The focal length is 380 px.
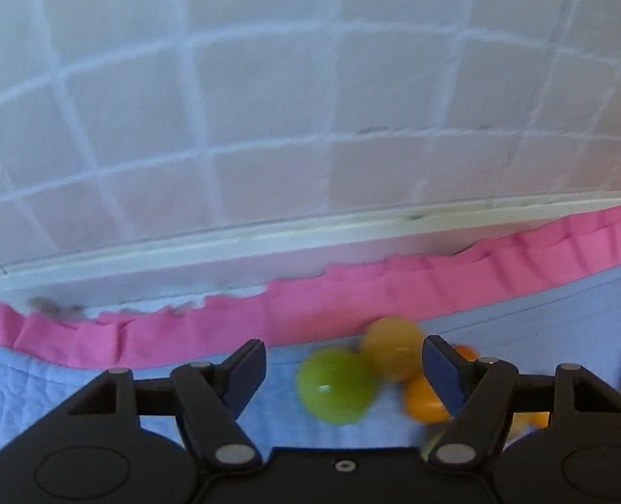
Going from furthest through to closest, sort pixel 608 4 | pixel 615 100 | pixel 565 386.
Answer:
pixel 615 100 > pixel 608 4 > pixel 565 386

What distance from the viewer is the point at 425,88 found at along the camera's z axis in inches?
7.96

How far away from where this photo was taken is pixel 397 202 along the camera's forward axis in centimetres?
28.2

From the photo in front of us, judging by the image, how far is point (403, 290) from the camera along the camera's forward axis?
275 mm

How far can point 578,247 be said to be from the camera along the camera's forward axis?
0.953 feet

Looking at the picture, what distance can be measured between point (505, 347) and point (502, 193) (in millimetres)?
131

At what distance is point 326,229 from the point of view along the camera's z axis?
0.288m

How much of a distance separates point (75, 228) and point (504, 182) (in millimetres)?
343

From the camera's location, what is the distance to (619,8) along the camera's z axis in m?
0.145

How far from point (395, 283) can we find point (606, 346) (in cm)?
19.7

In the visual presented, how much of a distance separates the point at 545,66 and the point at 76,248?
0.366 meters

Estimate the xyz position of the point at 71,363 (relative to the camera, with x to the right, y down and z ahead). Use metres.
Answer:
(-0.170, 0.077, 0.218)

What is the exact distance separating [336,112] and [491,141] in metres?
0.120

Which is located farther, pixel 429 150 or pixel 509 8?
pixel 429 150

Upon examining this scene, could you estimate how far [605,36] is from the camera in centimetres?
16.5

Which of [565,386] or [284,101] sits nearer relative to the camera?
[565,386]

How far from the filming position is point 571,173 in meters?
0.279

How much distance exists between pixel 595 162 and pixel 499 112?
5.69 inches

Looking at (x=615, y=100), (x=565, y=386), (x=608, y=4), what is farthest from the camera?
(x=615, y=100)

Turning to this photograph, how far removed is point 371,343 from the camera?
222mm

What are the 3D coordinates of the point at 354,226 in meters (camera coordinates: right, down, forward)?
(0.034, -0.020, 0.290)

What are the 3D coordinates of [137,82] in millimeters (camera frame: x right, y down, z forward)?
(-94, -89, 170)

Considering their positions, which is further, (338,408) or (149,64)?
(338,408)
